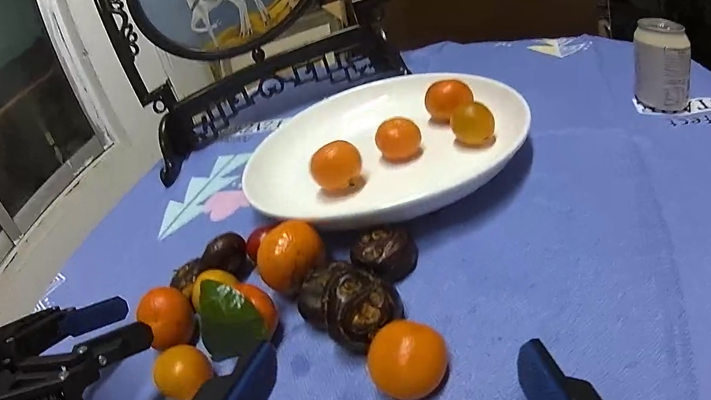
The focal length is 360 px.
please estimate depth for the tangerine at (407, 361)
I'd estimate 147 mm.
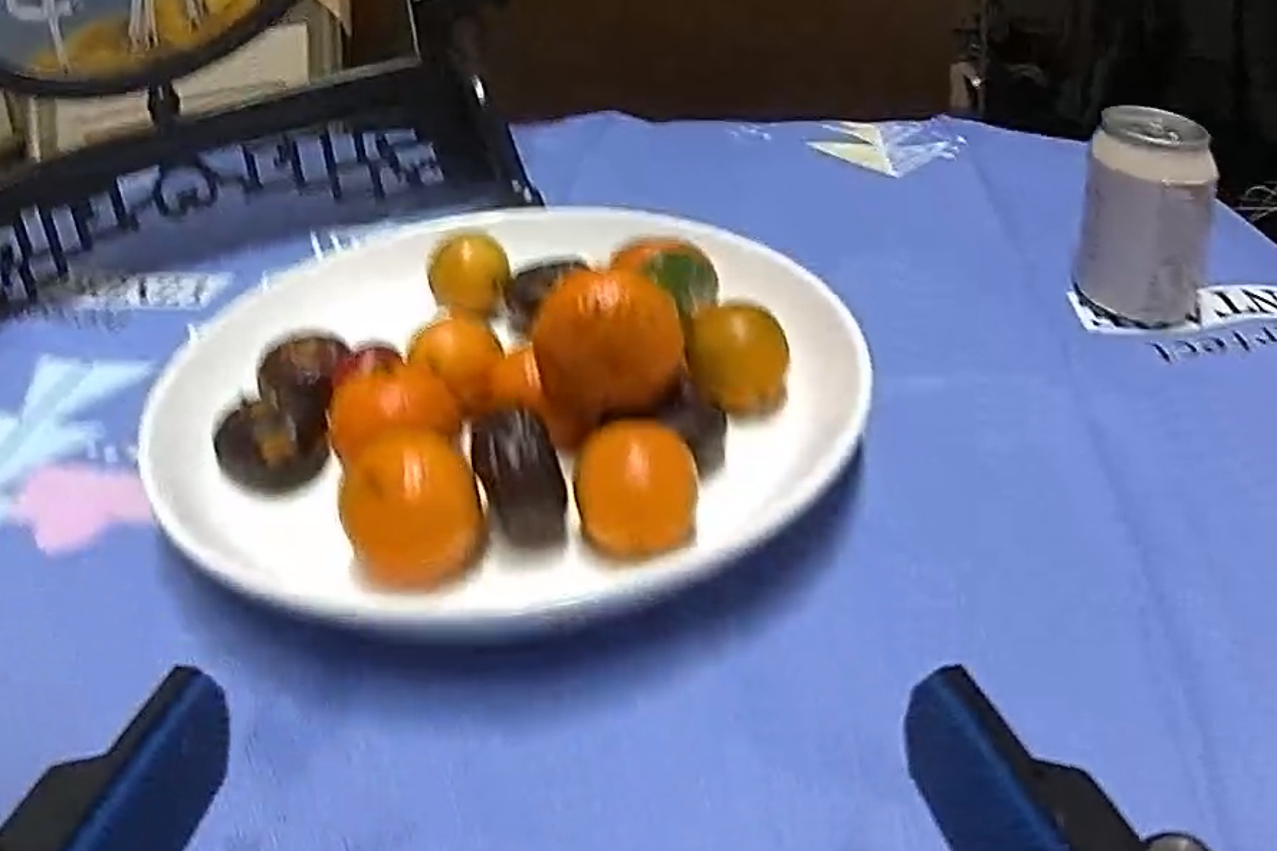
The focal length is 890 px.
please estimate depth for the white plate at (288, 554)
I'd estimate 268 mm.
